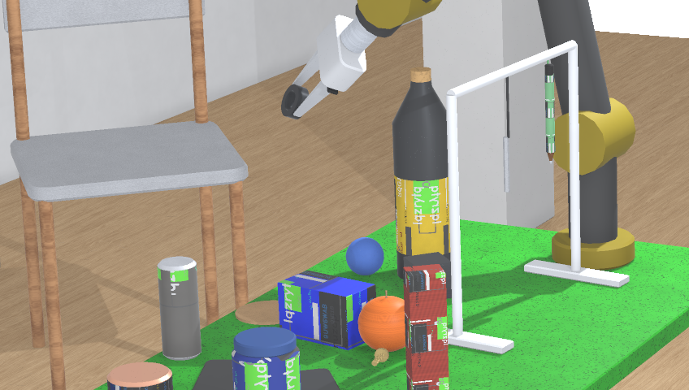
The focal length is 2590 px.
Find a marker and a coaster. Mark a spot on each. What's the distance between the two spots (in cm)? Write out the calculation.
Marker: pixel (549, 110), depth ≈ 365.6 cm
Coaster: pixel (259, 313), depth ≈ 368.4 cm
Difference in the image plane ≈ 50.1 cm
Depth difference = 368.4 − 365.6 = 2.8 cm
Straight-line distance = √(difference in the image plane² + depth difference²) = √(50.1² + 2.8²) = 50.2 cm
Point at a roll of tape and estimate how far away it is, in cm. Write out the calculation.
Location: (293, 100)
Opposite edges: (288, 117), (299, 86)
Span in pixels = √((299 − 288)² + (117 − 86)²) = 33 px
Physical span ≈ 5.1 cm
Distance from the camera = focal length × physical span ÷ span in pixels = 2590 × 5.1 ÷ 33 = 400.3 cm
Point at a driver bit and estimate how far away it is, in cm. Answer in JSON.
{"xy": [506, 164], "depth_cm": 359.3}
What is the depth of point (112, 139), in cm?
539.4
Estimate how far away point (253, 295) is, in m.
5.829
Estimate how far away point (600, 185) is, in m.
3.812
